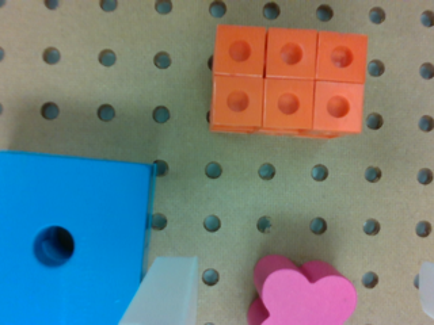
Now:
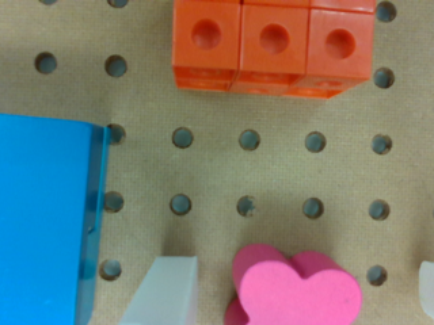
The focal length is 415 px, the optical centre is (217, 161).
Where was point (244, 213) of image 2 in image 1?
[263, 230]
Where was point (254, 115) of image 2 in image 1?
[270, 152]
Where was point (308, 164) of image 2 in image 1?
[314, 190]
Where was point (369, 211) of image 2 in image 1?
[363, 228]
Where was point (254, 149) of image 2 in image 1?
[270, 179]
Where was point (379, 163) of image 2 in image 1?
[371, 189]
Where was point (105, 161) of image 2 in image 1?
[153, 190]
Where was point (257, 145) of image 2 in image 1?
[272, 175]
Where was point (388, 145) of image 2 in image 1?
[378, 175]
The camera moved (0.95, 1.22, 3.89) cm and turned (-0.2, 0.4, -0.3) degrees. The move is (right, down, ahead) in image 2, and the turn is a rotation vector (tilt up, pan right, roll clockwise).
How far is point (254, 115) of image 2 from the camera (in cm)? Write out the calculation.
In image 1: (270, 152)
Lens distortion: small
Without the rotation = (270, 152) rotated by (0.2, -0.4, 0.3) degrees = (267, 151)
Shift in y = 151 − 115 = 36 px
Pixels from centre = 151 − 161 = -10 px
Depth = (focal length × move down − pixels from centre × move ahead) ÷ shift = (415 × 1.22 − (-10) × 3.89) ÷ 36 = (506.3 − (-38.9)) ÷ 36 = 545.2 ÷ 36 = 15.1 cm
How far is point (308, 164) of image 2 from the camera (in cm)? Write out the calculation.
In image 1: (314, 190)
Lens distortion: small
Without the rotation = (314, 190) rotated by (0.2, -0.4, 0.3) degrees = (311, 189)
Shift in y = 189 − 164 = 25 px
Pixels from centre = 189 − 161 = 28 px
Depth = (focal length × move down − pixels from centre × move ahead) ÷ shift = (415 × 1.22 − 28 × 3.89) ÷ 25 = (506.3 − 108.92) ÷ 25 = 397.38 ÷ 25 = 15.9 cm
